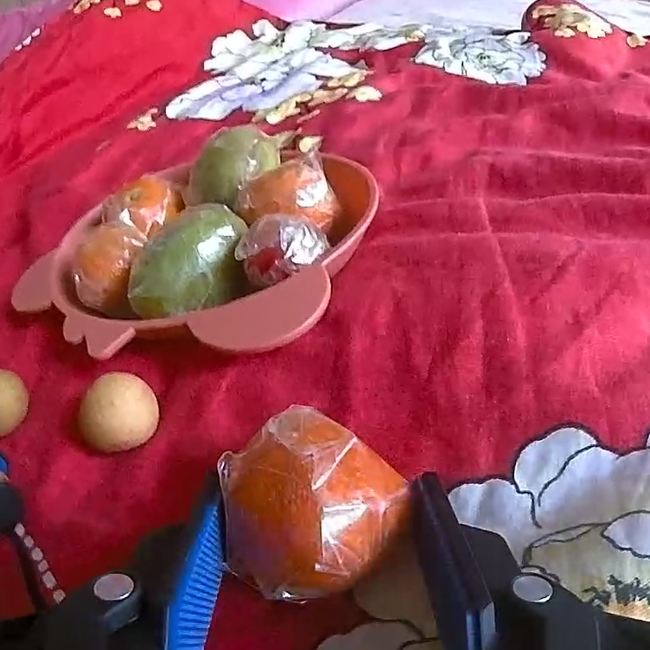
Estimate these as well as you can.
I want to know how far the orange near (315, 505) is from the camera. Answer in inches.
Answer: About 3.7 in from the camera.
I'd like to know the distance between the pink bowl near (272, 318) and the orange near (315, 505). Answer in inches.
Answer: ~3.0 in
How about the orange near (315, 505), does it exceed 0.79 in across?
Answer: Yes
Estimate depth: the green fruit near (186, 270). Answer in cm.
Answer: I'd say 17.8 cm.
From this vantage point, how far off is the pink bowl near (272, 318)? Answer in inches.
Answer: The depth is 6.3 in.
